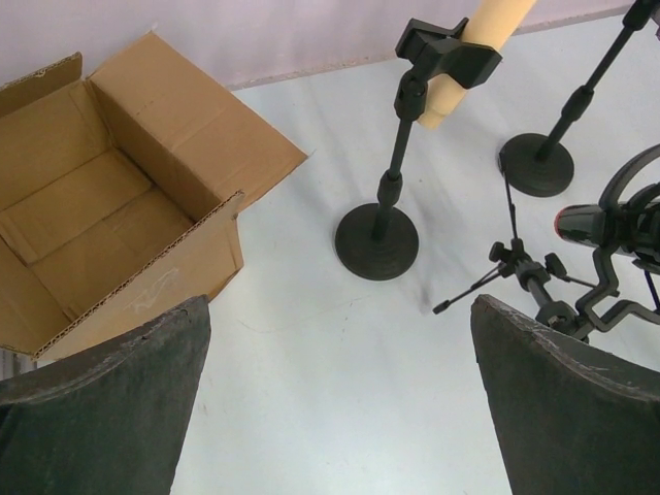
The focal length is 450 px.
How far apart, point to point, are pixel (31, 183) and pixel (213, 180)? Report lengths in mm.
About 292 millimetres.
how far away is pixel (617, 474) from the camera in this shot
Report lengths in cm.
Pixel (617, 474) sits about 6.9 centimetres away.
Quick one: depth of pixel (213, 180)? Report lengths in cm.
48.0 centimetres.
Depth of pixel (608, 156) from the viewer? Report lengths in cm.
Close to 66.7 centimetres.
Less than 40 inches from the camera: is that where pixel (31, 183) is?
Yes
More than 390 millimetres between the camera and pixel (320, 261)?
Yes
